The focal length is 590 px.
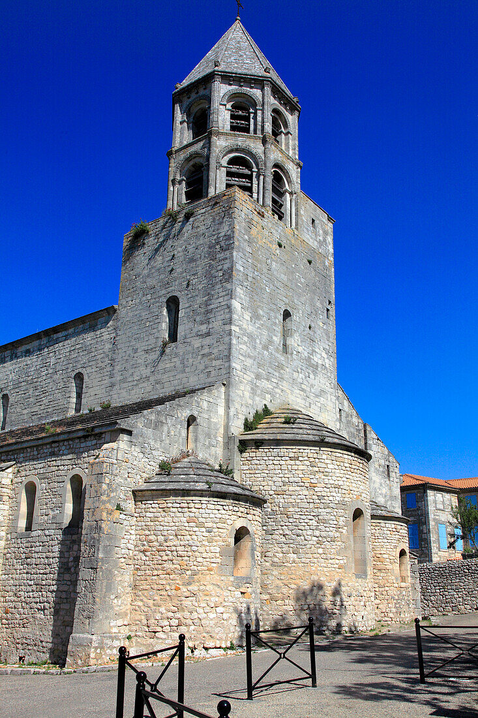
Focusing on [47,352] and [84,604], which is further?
[47,352]

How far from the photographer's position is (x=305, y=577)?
1467 cm

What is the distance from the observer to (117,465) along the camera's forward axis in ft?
42.9

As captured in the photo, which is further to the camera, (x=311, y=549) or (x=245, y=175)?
(x=245, y=175)

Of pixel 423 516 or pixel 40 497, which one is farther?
pixel 423 516

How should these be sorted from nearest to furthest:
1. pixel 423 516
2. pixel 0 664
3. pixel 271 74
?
pixel 0 664 → pixel 271 74 → pixel 423 516

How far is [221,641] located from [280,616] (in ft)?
8.02

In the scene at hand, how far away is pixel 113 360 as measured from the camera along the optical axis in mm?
20219

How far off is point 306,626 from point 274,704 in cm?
120

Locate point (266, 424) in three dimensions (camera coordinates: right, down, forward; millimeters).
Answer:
(771, 1846, 16719)

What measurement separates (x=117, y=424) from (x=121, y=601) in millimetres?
3710

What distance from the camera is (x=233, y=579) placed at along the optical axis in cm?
1317

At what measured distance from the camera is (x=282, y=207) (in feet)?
71.2

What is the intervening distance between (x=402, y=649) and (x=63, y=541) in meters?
7.77

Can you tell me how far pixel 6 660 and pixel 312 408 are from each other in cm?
1136

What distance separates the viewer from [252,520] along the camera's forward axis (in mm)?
14266

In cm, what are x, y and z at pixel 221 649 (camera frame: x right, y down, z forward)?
(-36, 599, 1225)

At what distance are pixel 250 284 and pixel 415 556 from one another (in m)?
11.6

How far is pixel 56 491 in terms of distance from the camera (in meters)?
14.1

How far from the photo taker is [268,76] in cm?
2178

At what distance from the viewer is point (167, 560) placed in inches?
502

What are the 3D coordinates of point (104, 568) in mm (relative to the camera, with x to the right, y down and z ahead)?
(-2751, 4293, 12156)

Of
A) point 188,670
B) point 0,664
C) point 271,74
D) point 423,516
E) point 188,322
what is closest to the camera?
point 188,670
